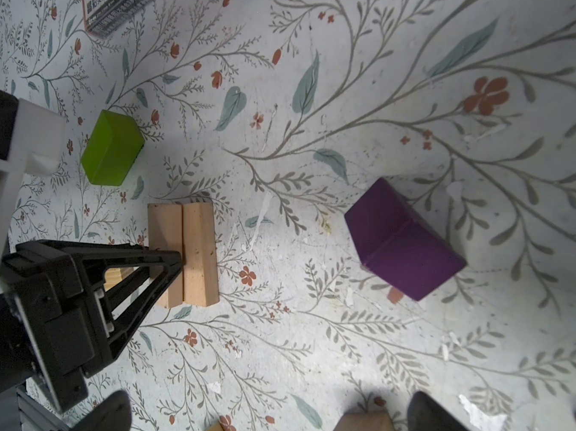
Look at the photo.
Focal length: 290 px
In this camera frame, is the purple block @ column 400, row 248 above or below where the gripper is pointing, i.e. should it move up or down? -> up
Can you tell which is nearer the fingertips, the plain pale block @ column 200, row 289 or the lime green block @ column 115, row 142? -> plain pale block
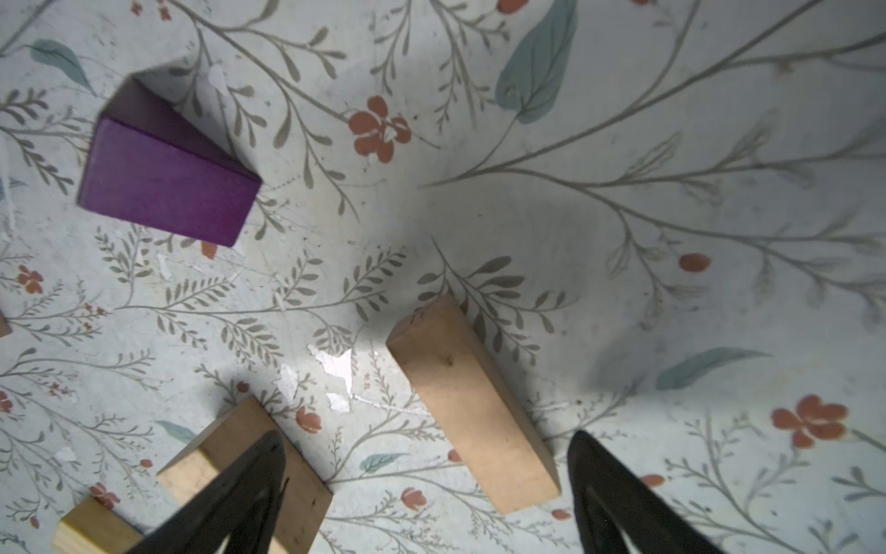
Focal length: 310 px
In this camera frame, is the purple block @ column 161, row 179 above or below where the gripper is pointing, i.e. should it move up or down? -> up
